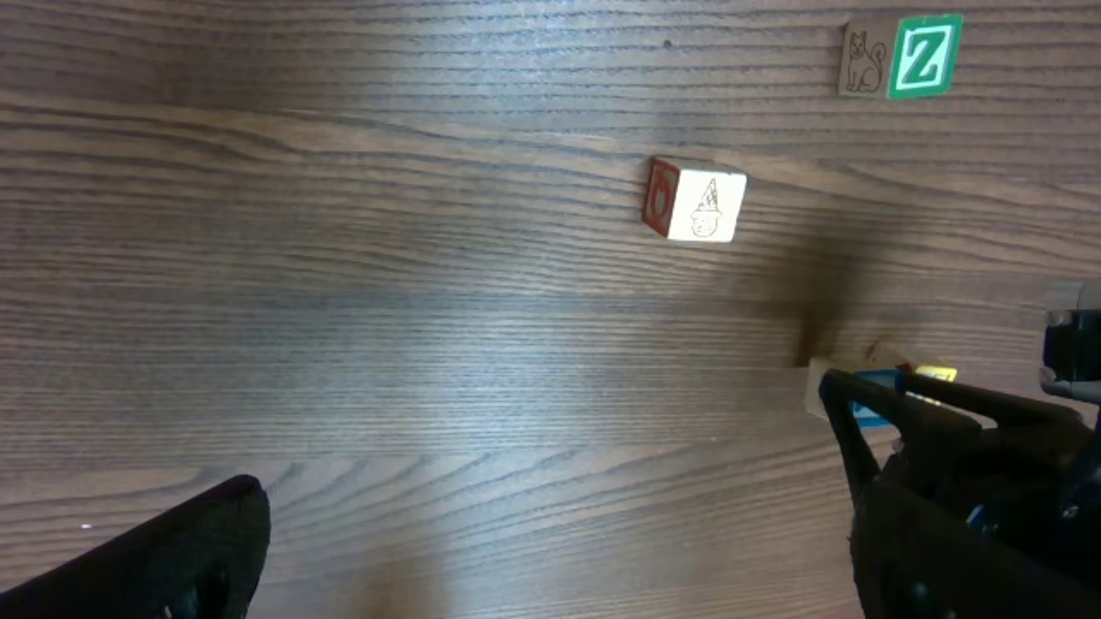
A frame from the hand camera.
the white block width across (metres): 0.038
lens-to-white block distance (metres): 0.226
